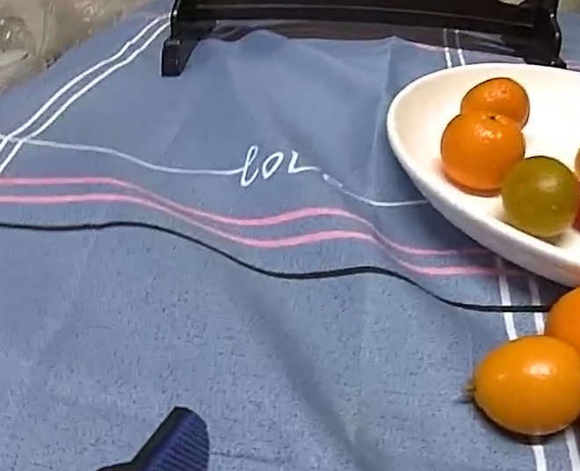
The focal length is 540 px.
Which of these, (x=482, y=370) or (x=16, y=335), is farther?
(x=16, y=335)

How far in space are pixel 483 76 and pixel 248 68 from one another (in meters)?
0.188

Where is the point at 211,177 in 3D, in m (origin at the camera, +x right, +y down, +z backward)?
(-0.044, -0.032, -0.297)

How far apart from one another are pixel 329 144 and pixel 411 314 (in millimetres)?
146

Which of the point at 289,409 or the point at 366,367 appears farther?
the point at 366,367

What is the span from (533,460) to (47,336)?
7.59 inches

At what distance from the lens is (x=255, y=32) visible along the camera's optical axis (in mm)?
498

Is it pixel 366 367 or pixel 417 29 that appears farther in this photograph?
pixel 417 29

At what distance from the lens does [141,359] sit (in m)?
0.195

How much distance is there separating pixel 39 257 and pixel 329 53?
312 millimetres

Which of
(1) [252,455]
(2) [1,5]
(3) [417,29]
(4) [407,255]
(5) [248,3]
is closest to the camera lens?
(1) [252,455]

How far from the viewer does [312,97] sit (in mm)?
377

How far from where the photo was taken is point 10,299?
0.223 metres

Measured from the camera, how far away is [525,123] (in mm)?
307

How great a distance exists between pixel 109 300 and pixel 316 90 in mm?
232

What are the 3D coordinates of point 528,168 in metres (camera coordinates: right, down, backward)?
(0.108, -0.032, -0.230)

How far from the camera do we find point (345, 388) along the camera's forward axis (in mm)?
186

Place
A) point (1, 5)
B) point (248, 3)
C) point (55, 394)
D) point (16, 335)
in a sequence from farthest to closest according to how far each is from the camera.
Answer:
point (1, 5)
point (248, 3)
point (16, 335)
point (55, 394)

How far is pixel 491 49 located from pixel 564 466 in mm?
455

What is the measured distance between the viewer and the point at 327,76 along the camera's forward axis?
40.2cm

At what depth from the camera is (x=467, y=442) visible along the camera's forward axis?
16.6 cm

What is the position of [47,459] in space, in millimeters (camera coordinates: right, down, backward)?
(-88, 74, -163)

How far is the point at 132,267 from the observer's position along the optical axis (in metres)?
0.231
